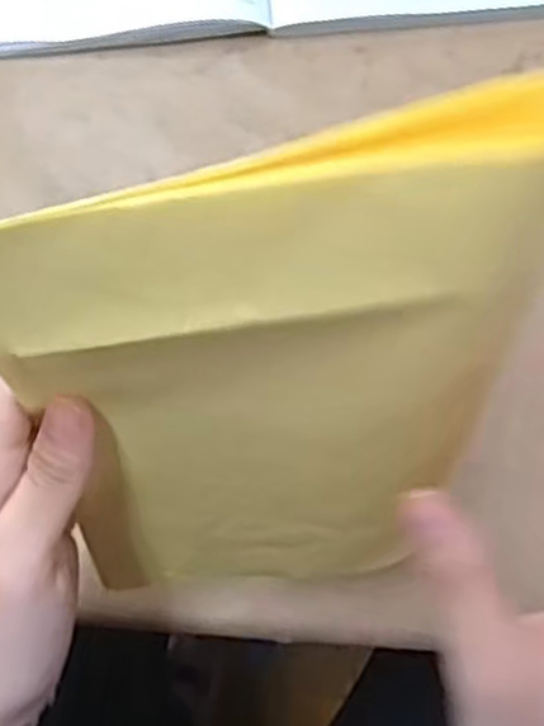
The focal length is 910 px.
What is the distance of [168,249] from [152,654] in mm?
712

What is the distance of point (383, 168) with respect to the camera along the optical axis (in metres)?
0.206

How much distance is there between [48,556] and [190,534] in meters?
0.086

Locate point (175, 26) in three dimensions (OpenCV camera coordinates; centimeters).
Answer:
(-5.4, -18.8, 49.2)

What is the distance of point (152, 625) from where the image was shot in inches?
16.04

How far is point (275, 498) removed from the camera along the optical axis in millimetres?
329

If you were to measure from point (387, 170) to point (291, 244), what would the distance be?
0.029 metres

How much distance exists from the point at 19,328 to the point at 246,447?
10.2cm

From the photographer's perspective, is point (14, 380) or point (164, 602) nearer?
point (14, 380)

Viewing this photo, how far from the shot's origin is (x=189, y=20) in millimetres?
494

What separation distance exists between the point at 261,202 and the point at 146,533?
17.4cm

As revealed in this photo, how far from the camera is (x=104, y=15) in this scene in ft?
1.622

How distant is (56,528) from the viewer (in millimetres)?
268

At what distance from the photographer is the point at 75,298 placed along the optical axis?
0.217 meters

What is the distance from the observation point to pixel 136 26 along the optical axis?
494 millimetres

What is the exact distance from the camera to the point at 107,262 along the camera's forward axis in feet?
0.690

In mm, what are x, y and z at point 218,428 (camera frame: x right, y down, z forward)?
(-18, 20, 288)

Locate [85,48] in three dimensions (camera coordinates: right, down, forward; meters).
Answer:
(-0.105, -0.176, 0.492)

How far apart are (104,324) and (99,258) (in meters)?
0.022
